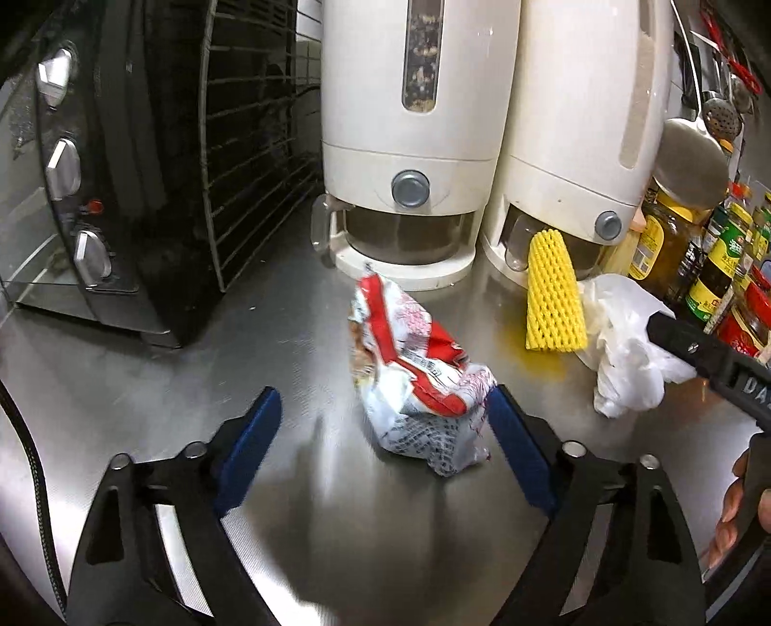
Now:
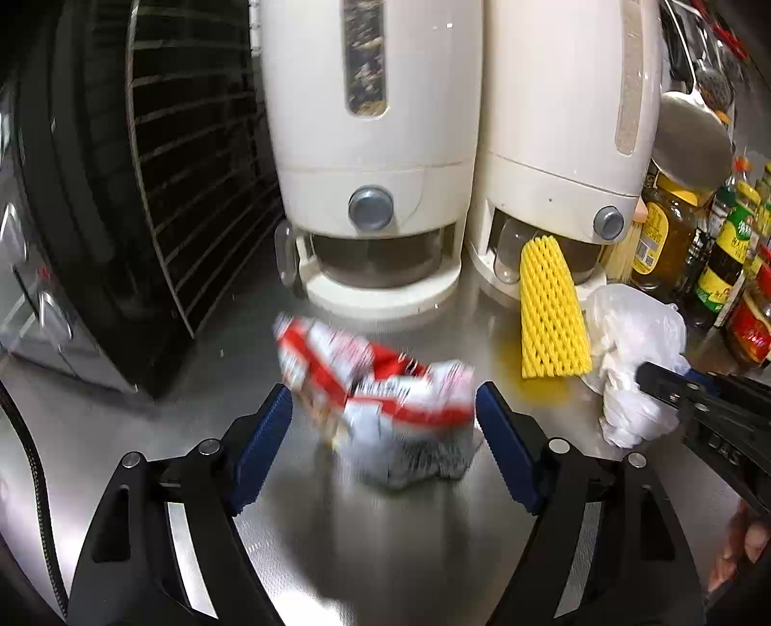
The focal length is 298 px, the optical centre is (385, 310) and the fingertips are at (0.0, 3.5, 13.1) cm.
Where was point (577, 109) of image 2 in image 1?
[588, 126]
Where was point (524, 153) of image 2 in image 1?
[540, 158]
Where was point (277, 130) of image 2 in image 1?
[332, 112]
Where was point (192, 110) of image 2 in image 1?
[240, 84]
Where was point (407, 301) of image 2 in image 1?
[427, 276]
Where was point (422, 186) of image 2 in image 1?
[454, 176]
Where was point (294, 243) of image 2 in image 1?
[329, 217]
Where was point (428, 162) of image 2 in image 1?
[461, 156]
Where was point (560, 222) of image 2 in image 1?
[566, 220]
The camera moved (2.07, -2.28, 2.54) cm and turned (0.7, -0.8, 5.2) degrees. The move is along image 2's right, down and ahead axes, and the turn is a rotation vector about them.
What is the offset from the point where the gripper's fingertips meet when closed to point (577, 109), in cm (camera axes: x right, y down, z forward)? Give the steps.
Same point in image 1: (588, 126)
Lens distortion: too large to triangulate
Estimated depth ≈ 13.0 cm
Right of the camera ≈ 12.6 cm
Down from the camera ≈ -13.2 cm
Offset = (right, down, depth) − fingertips = (12.6, -13.2, 13.0) − (0.0, 3.5, 13.1) = (12.6, -16.7, -0.1) cm
Between the fingers? no
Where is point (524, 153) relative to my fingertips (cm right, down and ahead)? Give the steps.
Same point in image 1: (540, 158)
Lens distortion: too large to triangulate
Estimated depth ≈ 17.6 cm
Right of the camera ≈ 10.1 cm
Down from the camera ≈ -11.3 cm
Offset = (right, down, depth) − fingertips = (10.1, -11.3, 17.6) − (0.0, 3.5, 13.1) = (10.1, -14.8, 4.5) cm
Between the fingers? no
